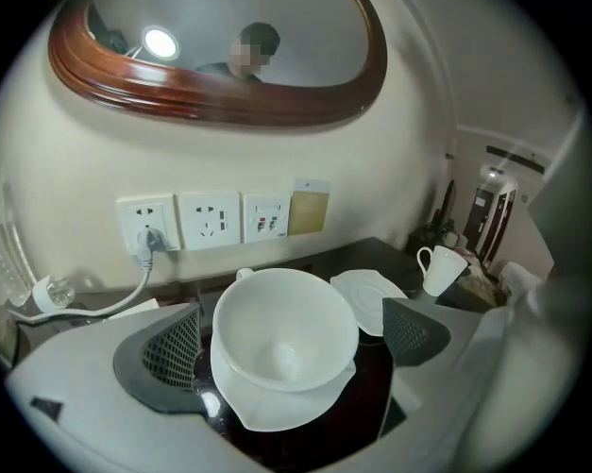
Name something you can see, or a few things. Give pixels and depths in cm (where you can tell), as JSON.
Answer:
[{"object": "empty saucer", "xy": [371, 295], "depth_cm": 22.7}, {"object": "white cup", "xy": [287, 320]}]

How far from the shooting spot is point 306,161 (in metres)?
0.25

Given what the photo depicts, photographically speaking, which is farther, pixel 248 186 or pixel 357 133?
pixel 357 133

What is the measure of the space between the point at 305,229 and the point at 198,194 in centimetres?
21.9

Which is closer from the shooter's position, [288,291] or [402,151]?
[288,291]

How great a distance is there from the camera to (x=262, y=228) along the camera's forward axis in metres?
0.25

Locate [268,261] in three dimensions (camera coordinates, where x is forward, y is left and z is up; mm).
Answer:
(294, 58, -52)

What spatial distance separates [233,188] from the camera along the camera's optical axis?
0.665ft

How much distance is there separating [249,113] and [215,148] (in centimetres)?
6.7

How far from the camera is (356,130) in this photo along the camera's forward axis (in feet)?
0.93

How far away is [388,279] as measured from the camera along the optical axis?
0.26 meters

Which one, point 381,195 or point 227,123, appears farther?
point 381,195

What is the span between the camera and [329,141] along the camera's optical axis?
258 mm

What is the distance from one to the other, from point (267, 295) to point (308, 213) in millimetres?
227

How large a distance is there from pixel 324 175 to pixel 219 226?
0.23m

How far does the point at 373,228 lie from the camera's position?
1.660 feet

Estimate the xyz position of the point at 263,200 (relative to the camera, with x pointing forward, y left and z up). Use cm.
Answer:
(23.4, 5.4, 6.1)

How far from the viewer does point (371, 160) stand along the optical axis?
35.2 centimetres
